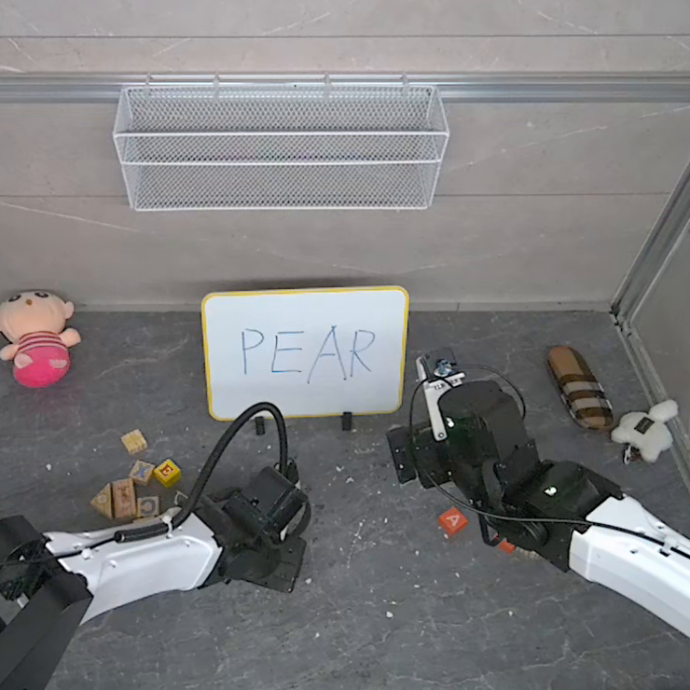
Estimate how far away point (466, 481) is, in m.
0.650
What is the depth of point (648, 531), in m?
0.527
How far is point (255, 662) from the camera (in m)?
0.848
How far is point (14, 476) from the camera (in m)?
1.018
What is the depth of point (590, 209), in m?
1.114
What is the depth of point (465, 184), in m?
1.066
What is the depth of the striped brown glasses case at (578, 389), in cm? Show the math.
Opposite edges: (553, 346), (604, 432)
Real span ≈ 16.7 cm
Span in the image = √((604 - 553)² + (432 - 346)²) = 100 px
Focal length ≈ 680 px
Depth = focal length · real span / span in the image = 680 · 16.7 / 100 = 113.6 cm
